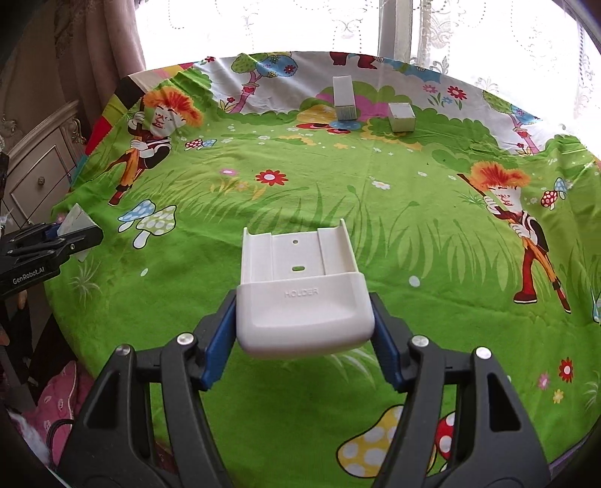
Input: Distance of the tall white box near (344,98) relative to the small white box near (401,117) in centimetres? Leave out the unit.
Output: 10.5
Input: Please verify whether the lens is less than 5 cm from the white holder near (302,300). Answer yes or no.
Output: No
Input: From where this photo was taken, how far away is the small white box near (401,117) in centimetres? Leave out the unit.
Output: 32.1
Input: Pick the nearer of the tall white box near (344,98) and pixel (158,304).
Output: pixel (158,304)
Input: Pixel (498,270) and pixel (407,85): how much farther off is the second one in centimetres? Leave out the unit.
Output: 20.0
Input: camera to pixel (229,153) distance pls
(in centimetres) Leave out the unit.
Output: 31.2
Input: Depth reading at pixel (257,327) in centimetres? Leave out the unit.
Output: 9.0
